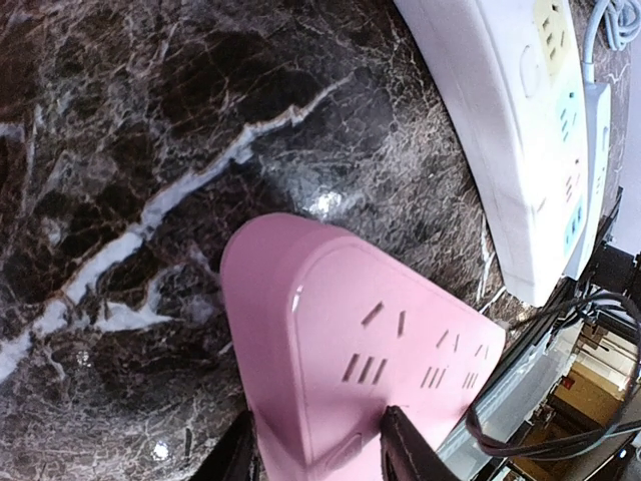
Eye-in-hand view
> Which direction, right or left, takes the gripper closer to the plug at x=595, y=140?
right
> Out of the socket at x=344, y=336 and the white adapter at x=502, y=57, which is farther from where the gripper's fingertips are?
white adapter
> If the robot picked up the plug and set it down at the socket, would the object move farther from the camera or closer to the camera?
closer
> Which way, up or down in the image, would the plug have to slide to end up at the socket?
down
